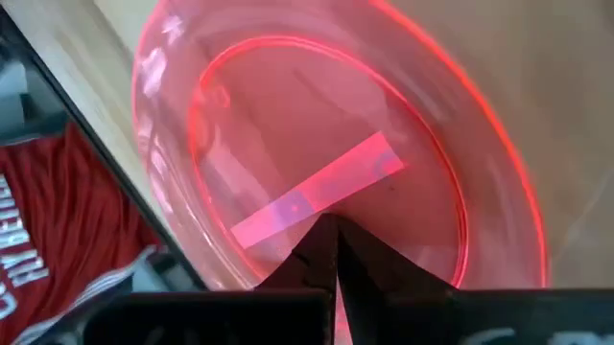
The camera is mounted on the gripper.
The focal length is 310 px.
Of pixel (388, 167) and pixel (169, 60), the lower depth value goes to pixel (388, 167).
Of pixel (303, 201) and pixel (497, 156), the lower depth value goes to pixel (497, 156).
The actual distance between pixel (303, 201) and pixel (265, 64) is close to 1.9 in.
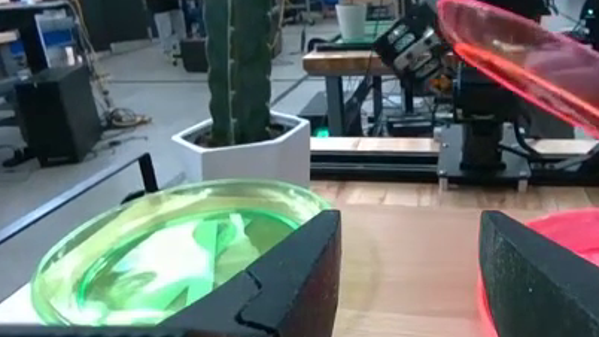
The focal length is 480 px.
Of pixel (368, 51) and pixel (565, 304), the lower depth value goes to pixel (565, 304).
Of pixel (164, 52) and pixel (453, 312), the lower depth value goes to pixel (453, 312).
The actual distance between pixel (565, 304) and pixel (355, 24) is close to 81.9 in.
